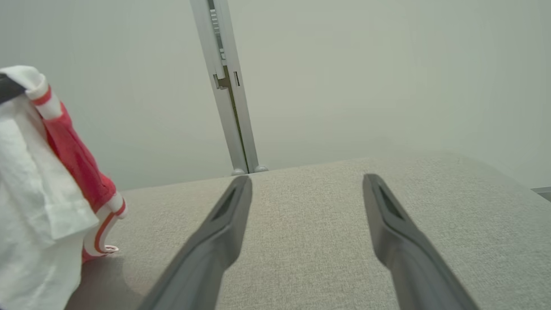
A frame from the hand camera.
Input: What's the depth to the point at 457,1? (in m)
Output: About 0.605 m
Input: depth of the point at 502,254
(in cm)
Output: About 24.9 cm
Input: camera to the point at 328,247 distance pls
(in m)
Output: About 0.292 m
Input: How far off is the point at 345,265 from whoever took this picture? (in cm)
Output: About 26.7 cm
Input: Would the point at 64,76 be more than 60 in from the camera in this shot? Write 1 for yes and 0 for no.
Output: 0
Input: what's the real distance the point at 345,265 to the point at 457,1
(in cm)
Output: About 66.7 cm
